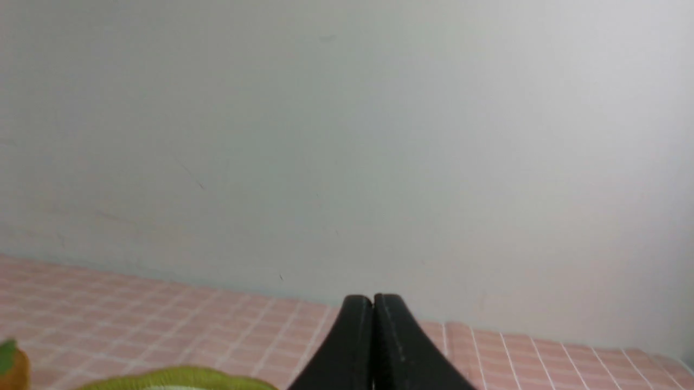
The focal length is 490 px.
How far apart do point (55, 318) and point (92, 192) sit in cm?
21.5

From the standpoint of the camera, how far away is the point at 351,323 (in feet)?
0.325

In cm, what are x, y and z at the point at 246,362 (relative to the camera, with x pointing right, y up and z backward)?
(-14.1, -20.2, -62.9)

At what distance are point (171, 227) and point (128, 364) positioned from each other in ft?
0.871

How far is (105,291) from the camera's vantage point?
0.796 metres

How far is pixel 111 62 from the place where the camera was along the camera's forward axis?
745mm

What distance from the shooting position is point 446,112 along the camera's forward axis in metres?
0.704

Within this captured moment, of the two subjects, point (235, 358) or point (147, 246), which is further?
point (147, 246)

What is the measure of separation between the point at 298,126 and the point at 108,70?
0.302 meters

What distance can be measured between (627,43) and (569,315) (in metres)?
0.412

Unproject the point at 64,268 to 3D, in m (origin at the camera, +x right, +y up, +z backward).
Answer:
(-0.513, -0.113, -0.865)

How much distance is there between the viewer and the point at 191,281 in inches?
33.29

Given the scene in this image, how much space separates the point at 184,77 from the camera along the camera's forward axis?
2.419ft

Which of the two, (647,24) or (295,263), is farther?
(295,263)

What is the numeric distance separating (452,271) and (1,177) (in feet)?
2.492

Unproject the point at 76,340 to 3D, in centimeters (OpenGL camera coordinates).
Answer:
(-36.6, -17.9, -64.3)

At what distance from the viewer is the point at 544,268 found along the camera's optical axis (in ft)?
2.498

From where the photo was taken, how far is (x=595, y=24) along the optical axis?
2.143 ft

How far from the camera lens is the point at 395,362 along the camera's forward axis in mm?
85

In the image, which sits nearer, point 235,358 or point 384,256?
point 235,358

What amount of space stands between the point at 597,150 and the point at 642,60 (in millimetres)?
130
